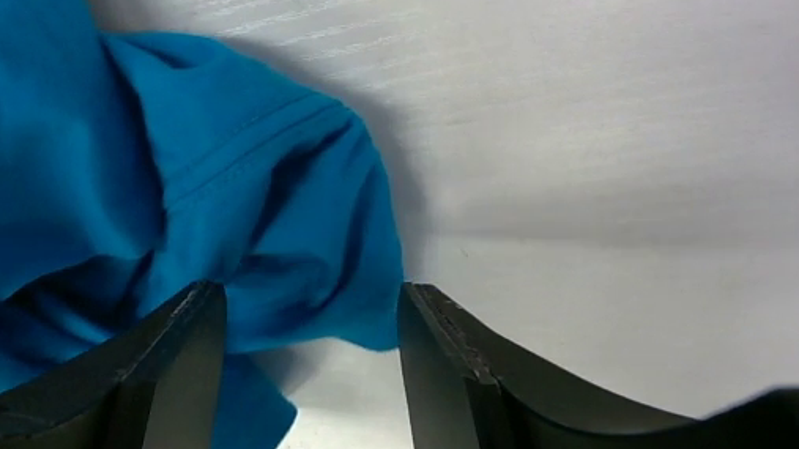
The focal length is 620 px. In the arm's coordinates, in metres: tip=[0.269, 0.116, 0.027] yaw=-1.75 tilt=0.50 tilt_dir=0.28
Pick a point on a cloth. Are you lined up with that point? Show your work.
Cloth: pixel (29, 174)
Going straight down, the gripper lands at: (315, 285)
Error right in the image ≈ -0.059 m
Error up in the image ≈ 0.032 m
Image right, in the arm's axes = (cos(yaw), sin(yaw)) = (cos(-1.75), sin(-1.75)) = (-0.178, -0.984)
Image up, in the arm's axes = (-sin(yaw), cos(yaw)) = (0.984, -0.178)
Move = error right · image right + error up · image up = -0.059 · (-0.178, -0.984) + 0.032 · (0.984, -0.178) = (0.042, 0.052) m
New position = tip + move = (0.269, 0.116) + (0.042, 0.052) = (0.311, 0.168) m
Distance to move = √(0.042² + 0.052²) = 0.067 m
Lined up (within 0.02 m)? 0.067 ≥ 0.02, so no
